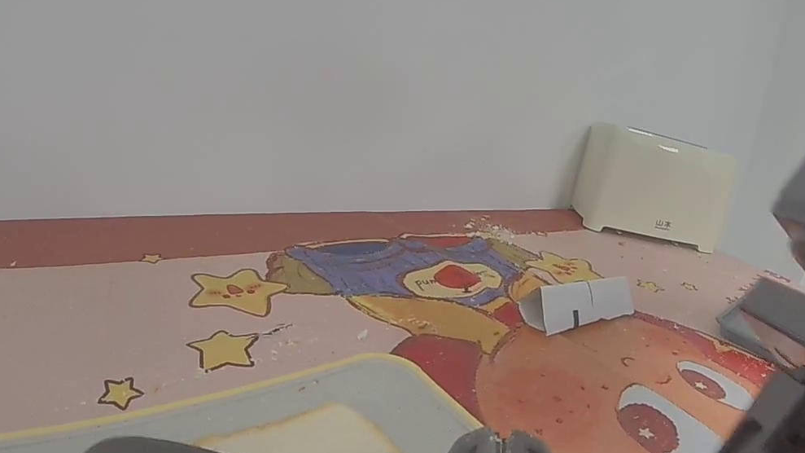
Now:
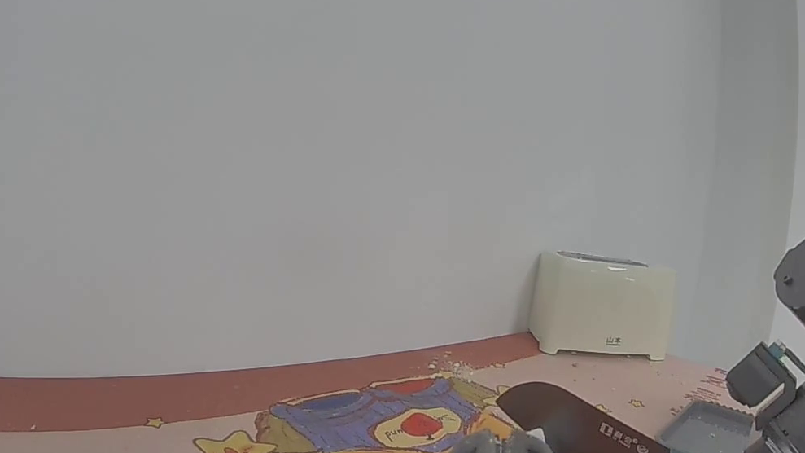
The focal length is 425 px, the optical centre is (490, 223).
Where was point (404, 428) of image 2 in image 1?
[438, 278]
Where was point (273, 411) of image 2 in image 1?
[288, 252]
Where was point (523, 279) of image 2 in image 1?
[570, 151]
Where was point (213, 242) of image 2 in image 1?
[232, 66]
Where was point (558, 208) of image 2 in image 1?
[613, 80]
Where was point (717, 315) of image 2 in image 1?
[755, 229]
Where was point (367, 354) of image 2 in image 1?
[398, 209]
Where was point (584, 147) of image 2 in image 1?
[645, 18]
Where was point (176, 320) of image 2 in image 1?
[186, 153]
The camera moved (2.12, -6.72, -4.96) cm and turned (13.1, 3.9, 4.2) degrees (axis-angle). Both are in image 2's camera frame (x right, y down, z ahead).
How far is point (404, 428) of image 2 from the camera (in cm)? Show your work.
Match in image 1: (438, 278)
Lens distortion: too large to triangulate
Depth by eye ≈ 37.7 cm
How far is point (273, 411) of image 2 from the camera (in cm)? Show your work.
Match in image 1: (288, 252)
Lens distortion: too large to triangulate
Depth by eye ≈ 35.5 cm
